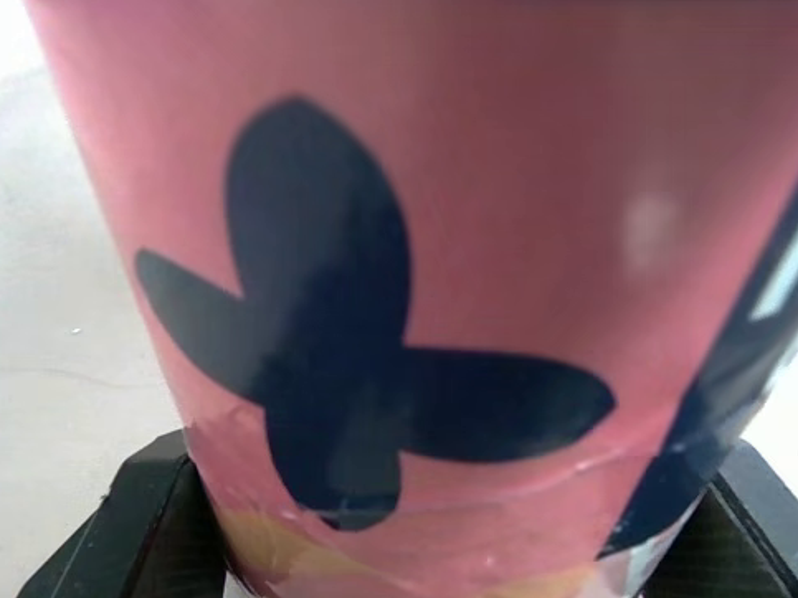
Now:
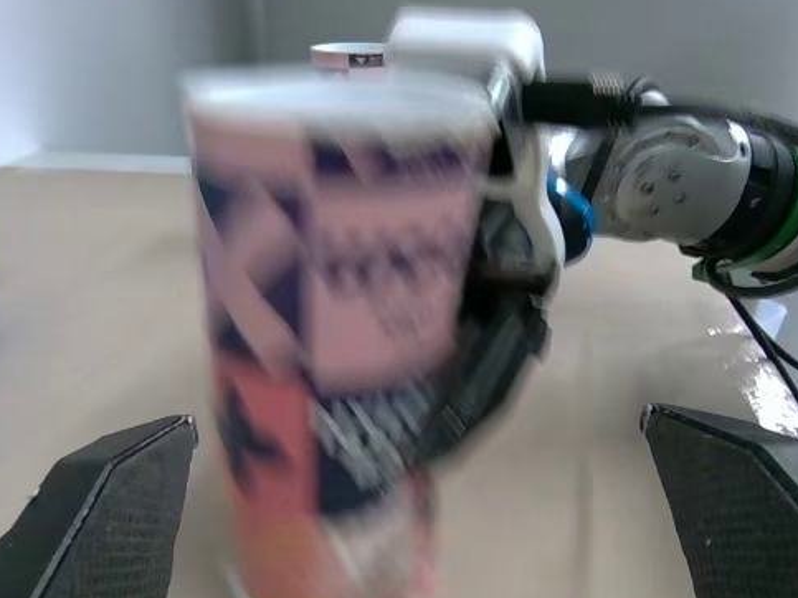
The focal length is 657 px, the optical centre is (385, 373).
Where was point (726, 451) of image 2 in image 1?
on the gripper
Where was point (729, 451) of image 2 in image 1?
on the gripper
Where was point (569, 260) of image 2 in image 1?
out of view
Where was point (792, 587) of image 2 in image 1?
on the gripper
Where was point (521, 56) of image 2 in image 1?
out of view
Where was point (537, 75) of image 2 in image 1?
out of view
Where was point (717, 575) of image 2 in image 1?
on the gripper
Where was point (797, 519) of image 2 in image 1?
on the gripper
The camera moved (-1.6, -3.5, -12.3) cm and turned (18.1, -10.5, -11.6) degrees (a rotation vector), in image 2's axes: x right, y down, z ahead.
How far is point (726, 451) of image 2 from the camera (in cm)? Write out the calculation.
Same point in image 1: it moves with the camera, so can't triangulate
Depth ≈ 8.0 cm
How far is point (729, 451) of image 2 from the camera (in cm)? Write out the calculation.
Same point in image 1: it moves with the camera, so can't triangulate
Depth ≈ 8.0 cm
